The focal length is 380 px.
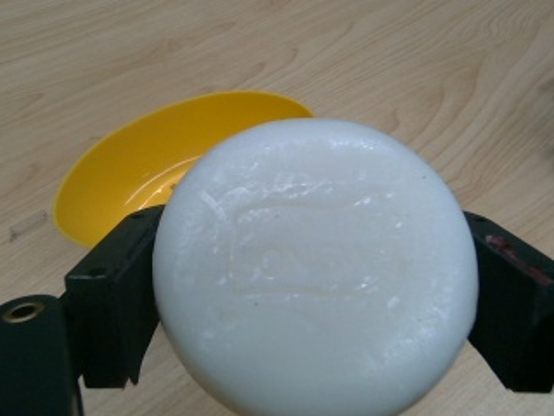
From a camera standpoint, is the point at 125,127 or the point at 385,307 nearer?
the point at 385,307

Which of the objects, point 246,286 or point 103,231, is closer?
point 246,286

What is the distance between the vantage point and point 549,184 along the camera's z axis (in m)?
0.248

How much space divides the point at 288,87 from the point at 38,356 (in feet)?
0.847

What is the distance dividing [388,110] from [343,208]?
0.230 metres

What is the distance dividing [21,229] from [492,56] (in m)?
0.369

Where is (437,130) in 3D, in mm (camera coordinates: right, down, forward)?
(112, -54, 268)

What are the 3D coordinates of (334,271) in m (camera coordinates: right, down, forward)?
(0.010, 0.011, 0.065)

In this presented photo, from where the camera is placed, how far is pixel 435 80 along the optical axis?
0.296 metres

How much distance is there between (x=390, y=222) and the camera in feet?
0.222

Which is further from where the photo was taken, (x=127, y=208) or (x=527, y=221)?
(x=527, y=221)

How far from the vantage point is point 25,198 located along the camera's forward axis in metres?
0.217

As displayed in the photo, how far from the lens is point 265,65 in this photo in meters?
0.294

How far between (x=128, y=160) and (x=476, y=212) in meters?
0.203

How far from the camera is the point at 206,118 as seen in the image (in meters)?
0.196

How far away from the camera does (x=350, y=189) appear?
0.070 meters

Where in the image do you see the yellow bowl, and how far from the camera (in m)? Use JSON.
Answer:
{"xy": [156, 165], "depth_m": 0.193}

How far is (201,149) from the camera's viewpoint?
20.3cm
